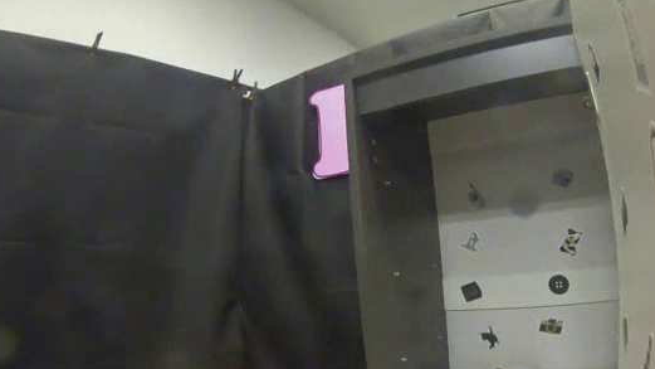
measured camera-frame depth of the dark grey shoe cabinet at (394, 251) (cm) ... 61
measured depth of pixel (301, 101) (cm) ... 112
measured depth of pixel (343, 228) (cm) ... 102
